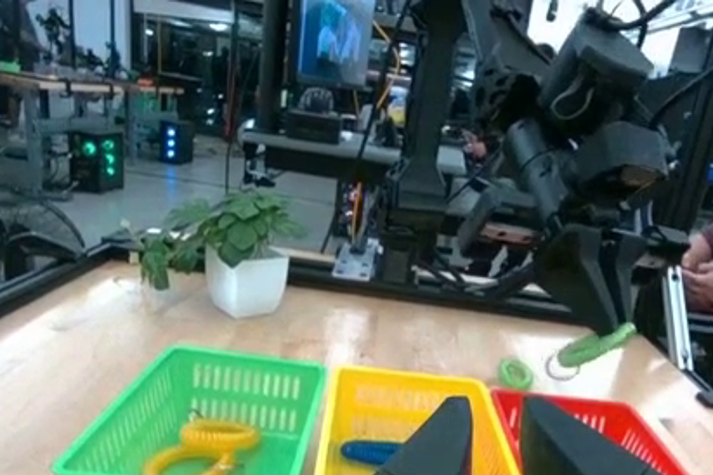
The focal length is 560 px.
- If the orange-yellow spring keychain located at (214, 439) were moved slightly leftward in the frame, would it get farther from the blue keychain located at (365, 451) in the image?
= yes
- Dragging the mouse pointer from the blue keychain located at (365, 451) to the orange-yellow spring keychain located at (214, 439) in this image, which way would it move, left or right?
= left
